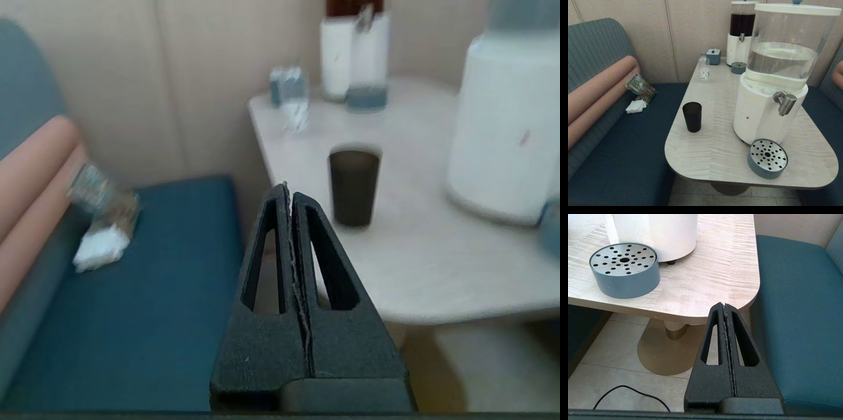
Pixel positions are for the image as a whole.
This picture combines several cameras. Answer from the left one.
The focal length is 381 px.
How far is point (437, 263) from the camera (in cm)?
50.3
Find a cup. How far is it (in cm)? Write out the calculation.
Location: (353, 186)
Edges: (355, 143), (355, 227)
Apparent span = 227 - 143 = 84 px
True span: about 12.9 cm
Distance = focal length * true span / apparent span = 381 * 12.9 / 84 = 58.5 cm
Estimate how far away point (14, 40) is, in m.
1.12
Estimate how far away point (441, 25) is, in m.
1.39
